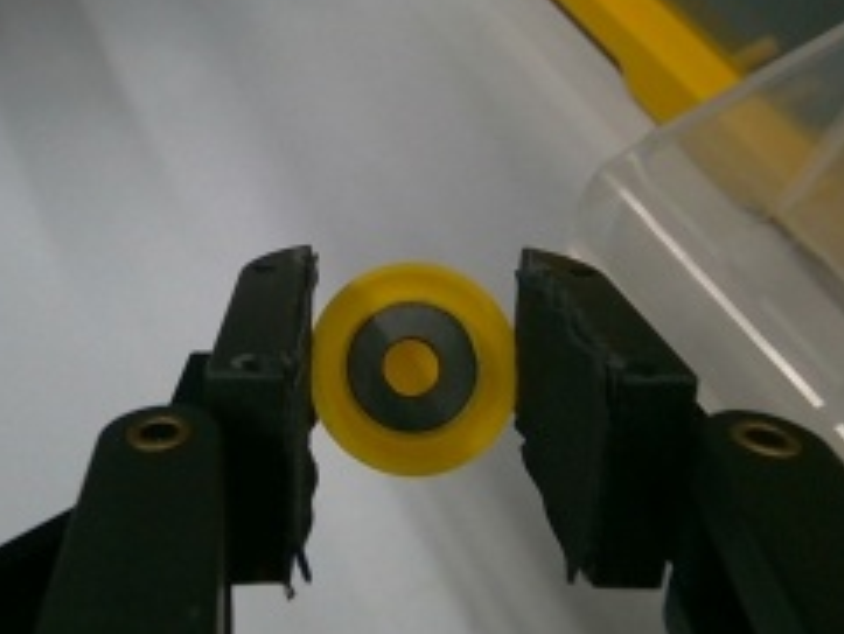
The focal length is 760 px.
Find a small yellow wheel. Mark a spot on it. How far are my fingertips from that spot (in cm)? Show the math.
Where the fingertips would meet: at (398, 296), depth ≈ 11.2 cm
Small yellow wheel: at (414, 338), depth ≈ 9.1 cm
Ahead = object depth − fingertip depth = 9.1 − 11.2 = -2.1 cm
Right of the fingertips ≈ 0.0 cm
Down from the fingertips ≈ 0.4 cm
Straight-line distance = √(ahead² + right² + down²) = √((-2.1)² + 0.0² + 0.4²) = 2.1 cm
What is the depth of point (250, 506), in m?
0.07
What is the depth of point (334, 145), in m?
0.25
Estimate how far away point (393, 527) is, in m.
0.19
